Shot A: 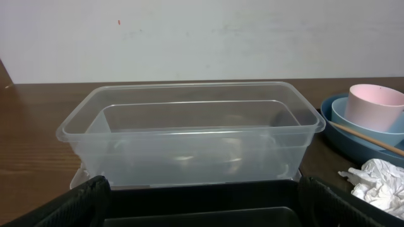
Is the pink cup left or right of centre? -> Right
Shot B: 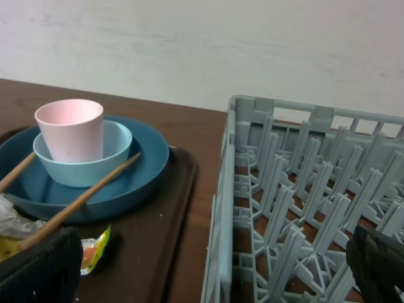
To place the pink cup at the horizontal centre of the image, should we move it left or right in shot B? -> Right
